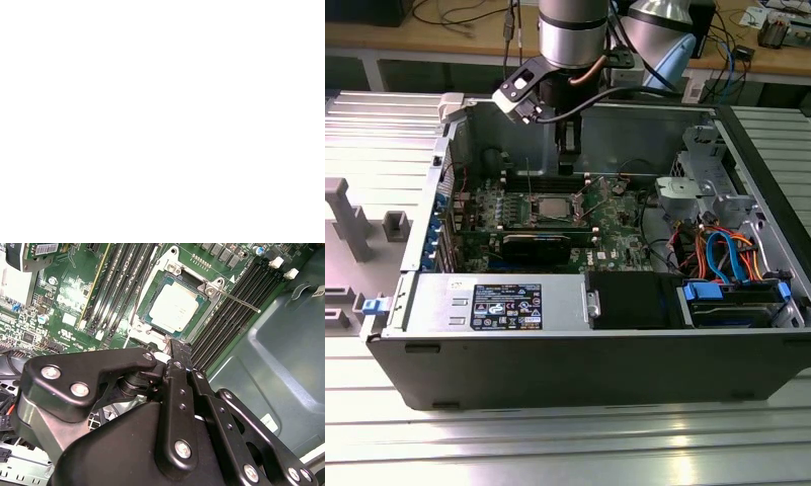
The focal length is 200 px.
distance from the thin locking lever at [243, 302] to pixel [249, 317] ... 2.0 cm.
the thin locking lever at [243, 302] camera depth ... 21.6 cm.
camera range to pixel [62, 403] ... 6.4 cm.
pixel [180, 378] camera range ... 11.1 cm.
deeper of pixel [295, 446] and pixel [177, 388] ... Pixel [295, 446].
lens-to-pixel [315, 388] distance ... 14.4 cm.
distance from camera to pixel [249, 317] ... 22.5 cm.
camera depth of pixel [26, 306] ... 21.0 cm.
